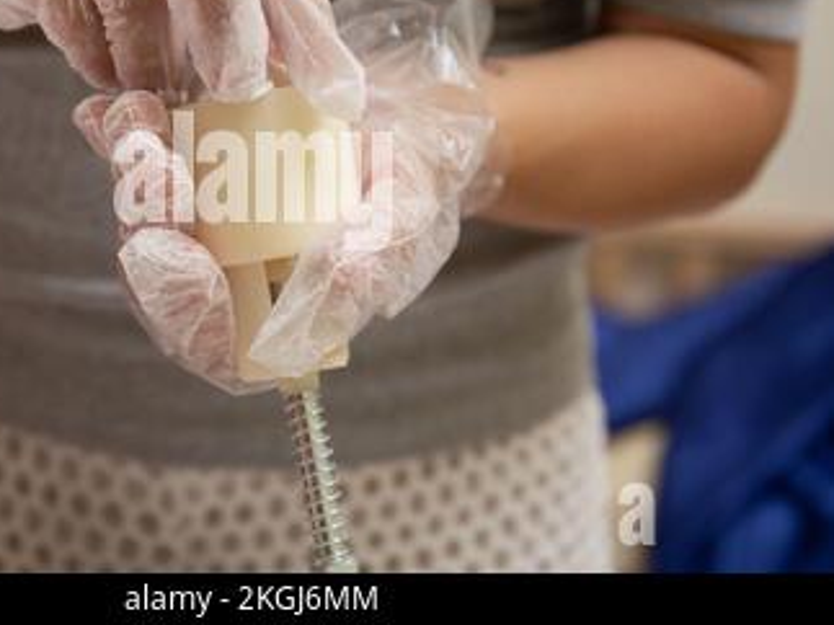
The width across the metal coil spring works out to 0.012 metres.
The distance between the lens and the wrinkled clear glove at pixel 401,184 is 0.963 metres.
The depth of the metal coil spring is 0.929 metres.
